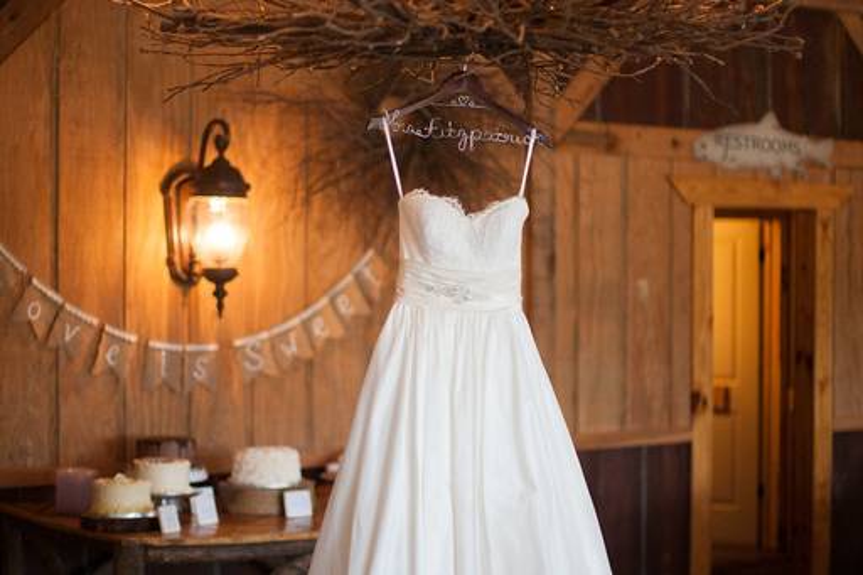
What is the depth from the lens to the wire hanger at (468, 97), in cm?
279.1
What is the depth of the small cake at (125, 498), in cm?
371.7
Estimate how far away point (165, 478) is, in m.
3.889
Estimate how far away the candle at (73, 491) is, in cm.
391.0
